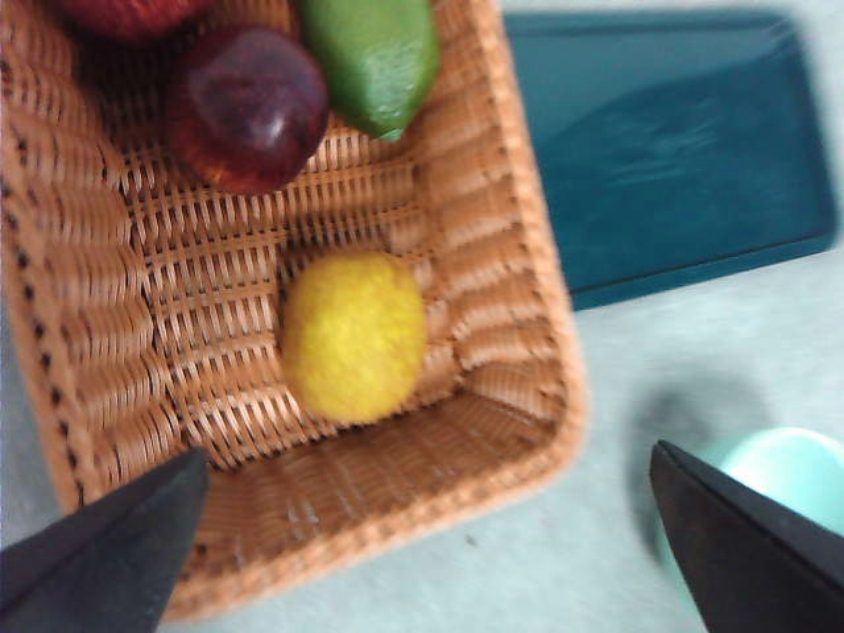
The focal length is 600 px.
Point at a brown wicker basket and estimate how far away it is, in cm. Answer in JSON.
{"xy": [521, 249], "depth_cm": 25.4}
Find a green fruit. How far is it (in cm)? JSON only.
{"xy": [375, 53], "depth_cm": 23.6}
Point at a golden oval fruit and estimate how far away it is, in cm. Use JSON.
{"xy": [352, 335], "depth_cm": 23.0}
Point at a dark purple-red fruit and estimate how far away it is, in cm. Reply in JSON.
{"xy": [247, 106], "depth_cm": 21.1}
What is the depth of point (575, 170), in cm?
33.3
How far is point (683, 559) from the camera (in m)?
0.11
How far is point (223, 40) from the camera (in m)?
0.21
